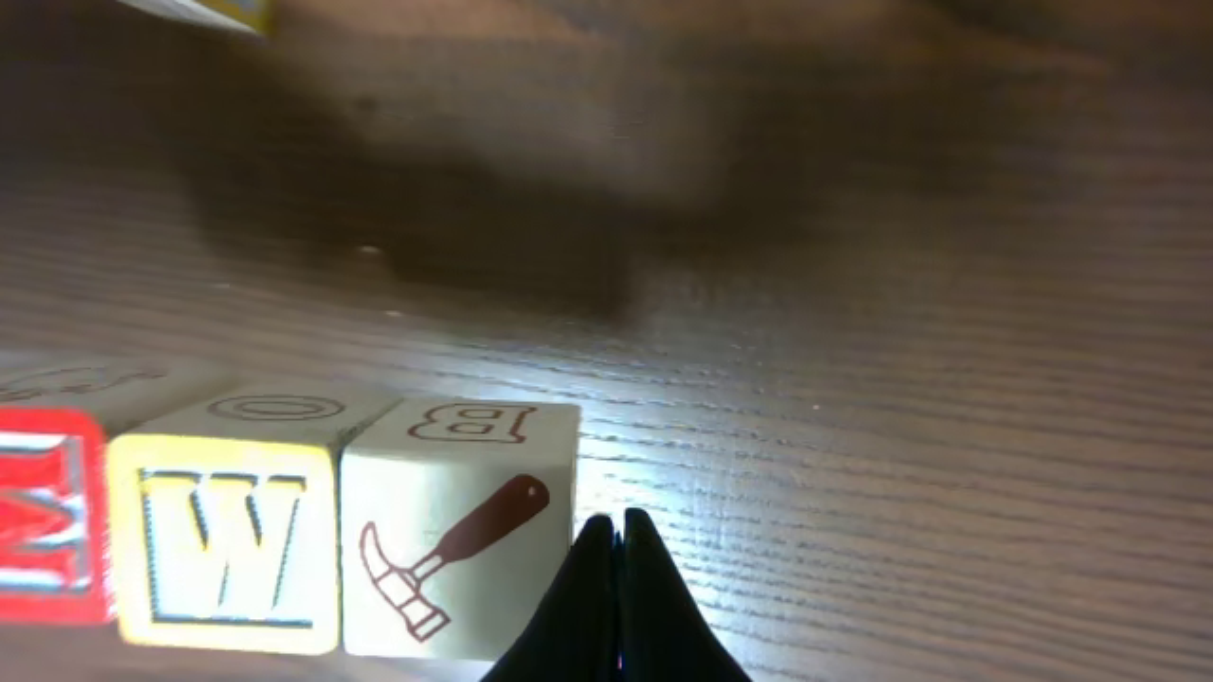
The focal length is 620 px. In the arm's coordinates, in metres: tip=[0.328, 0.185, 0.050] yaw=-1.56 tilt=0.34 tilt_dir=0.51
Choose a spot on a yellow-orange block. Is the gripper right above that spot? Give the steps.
Yellow-orange block: pixel (226, 540)
Where the gripper would land: (641, 447)
Error right in the picture ≈ -0.048 m
Error up in the picture ≈ 0.009 m (as if seen from straight overhead; perspective puts the point's pixel below the landing spot)
Picture right, in the arm's axes = (cos(yaw), sin(yaw)) = (cos(-1.56), sin(-1.56)) = (0.011, -1.000)
Picture up, in the arm's axes = (-sin(yaw), cos(yaw)) = (1.000, 0.011)
Move = error right × picture right + error up × picture up = -0.048 × (0.011, -1.000) + 0.009 × (1.000, 0.011) = (0.008, 0.048) m
Target = tip + move = (0.328, 0.185) + (0.008, 0.048) = (0.336, 0.233) m
Length of the move = √(0.008² + 0.048²) = 0.049 m
Lined up (within 0.02 m)? 0.049 ≥ 0.02, so no
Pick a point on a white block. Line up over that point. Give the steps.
White block: pixel (455, 540)
Where the gripper would land: (641, 447)
Error right in the picture ≈ -0.016 m
Error up in the picture ≈ 0.010 m (as if seen from straight overhead; perspective puts the point's pixel below the landing spot)
Picture right, in the arm's axes = (cos(yaw), sin(yaw)) = (cos(-1.56), sin(-1.56)) = (0.011, -1.000)
Picture up, in the arm's axes = (-sin(yaw), cos(yaw)) = (1.000, 0.011)
Move = error right × picture right + error up × picture up = -0.016 × (0.011, -1.000) + 0.010 × (1.000, 0.011) = (0.010, 0.016) m
Target = tip + move = (0.328, 0.185) + (0.010, 0.016) = (0.338, 0.201) m
Length of the move = √(0.010² + 0.016²) = 0.019 m
Lined up to begin with (within 0.02 m)? 0.019 < 0.02, so yes
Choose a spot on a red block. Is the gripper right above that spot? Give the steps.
Red block: pixel (46, 521)
Where the gripper would land: (641, 447)
Error right in the picture ≈ -0.075 m
Error up in the picture ≈ 0.010 m (as if seen from straight overhead; perspective puts the point's pixel below the landing spot)
Picture right, in the arm's axes = (cos(yaw), sin(yaw)) = (cos(-1.56), sin(-1.56)) = (0.011, -1.000)
Picture up, in the arm's axes = (-sin(yaw), cos(yaw)) = (1.000, 0.011)
Move = error right × picture right + error up × picture up = -0.075 × (0.011, -1.000) + 0.010 × (1.000, 0.011) = (0.009, 0.075) m
Target = tip + move = (0.328, 0.185) + (0.009, 0.075) = (0.337, 0.260) m
Length of the move = √(0.009² + 0.075²) = 0.076 m
Lined up (within 0.02 m)? 0.076 ≥ 0.02, so no
